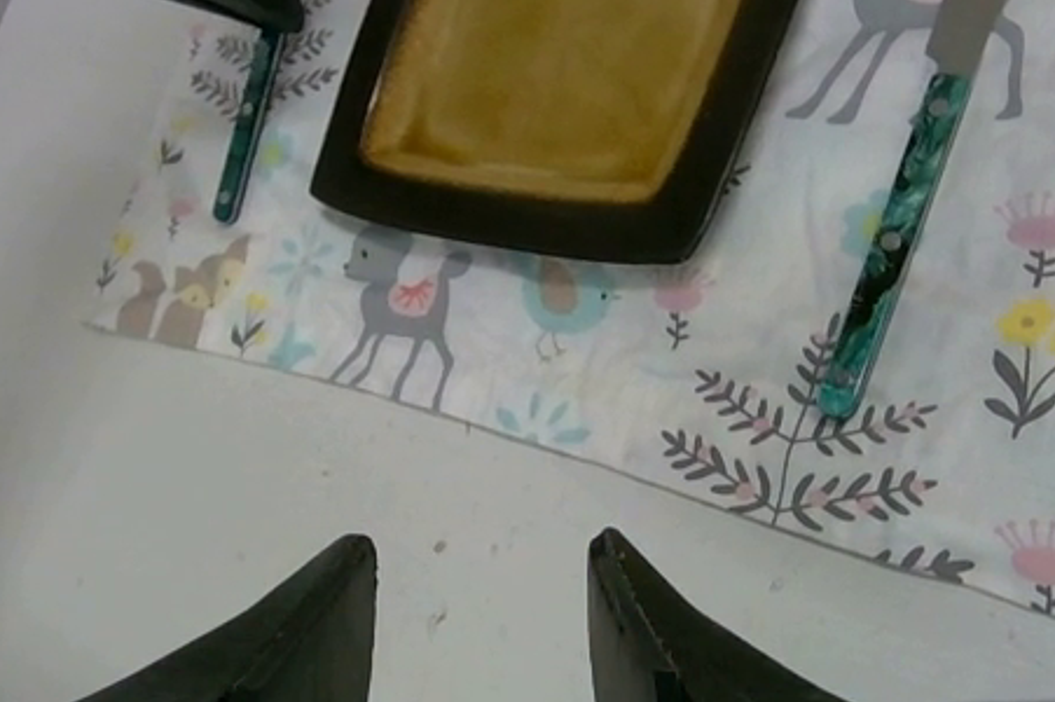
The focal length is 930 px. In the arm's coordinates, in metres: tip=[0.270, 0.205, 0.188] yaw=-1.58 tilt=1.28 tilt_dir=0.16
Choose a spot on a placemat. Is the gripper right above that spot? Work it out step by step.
Placemat: pixel (1051, 448)
Where the gripper would land: (772, 654)
Offset right in the picture ≈ 0.085 m
Offset up in the picture ≈ 0.048 m
Picture right, in the arm's axes = (cos(yaw), sin(yaw)) = (cos(-1.58), sin(-1.58)) = (-0.009, -1.000)
Picture up, in the arm's axes = (-sin(yaw), cos(yaw)) = (1.000, -0.009)
Move = offset right × picture right + offset up × picture up = 0.085 × (-0.009, -1.000) + 0.048 × (1.000, -0.009) = (0.047, -0.085) m
New position = tip + move = (0.270, 0.205) + (0.047, -0.085) = (0.317, 0.120) m
Length of the move = √(0.047² + (-0.085)²) = 0.097 m
Lined up (within 0.02 m)? 0.097 ≥ 0.02, so no
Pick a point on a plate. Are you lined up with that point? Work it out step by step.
Plate: pixel (578, 22)
Where the gripper would land: (772, 654)
Offset right in the picture ≈ -0.043 m
Offset up in the picture ≈ 0.250 m
Picture right, in the arm's axes = (cos(yaw), sin(yaw)) = (cos(-1.58), sin(-1.58)) = (-0.009, -1.000)
Picture up, in the arm's axes = (-sin(yaw), cos(yaw)) = (1.000, -0.009)
Move = offset right × picture right + offset up × picture up = -0.043 × (-0.009, -1.000) + 0.250 × (1.000, -0.009) = (0.250, 0.041) m
New position = tip + move = (0.270, 0.205) + (0.250, 0.041) = (0.520, 0.246) m
Length of the move = √(0.250² + 0.041²) = 0.253 m
Lined up (within 0.02 m)? 0.253 ≥ 0.02, so no
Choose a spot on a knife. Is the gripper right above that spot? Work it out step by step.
Knife: pixel (971, 5)
Where the gripper would land: (772, 654)
Offset right in the picture ≈ 0.091 m
Offset up in the picture ≈ 0.193 m
Picture right, in the arm's axes = (cos(yaw), sin(yaw)) = (cos(-1.58), sin(-1.58)) = (-0.009, -1.000)
Picture up, in the arm's axes = (-sin(yaw), cos(yaw)) = (1.000, -0.009)
Move = offset right × picture right + offset up × picture up = 0.091 × (-0.009, -1.000) + 0.193 × (1.000, -0.009) = (0.192, -0.093) m
New position = tip + move = (0.270, 0.205) + (0.192, -0.093) = (0.462, 0.112) m
Length of the move = √(0.192² + (-0.093)²) = 0.213 m
Lined up (within 0.02 m)? 0.213 ≥ 0.02, so no
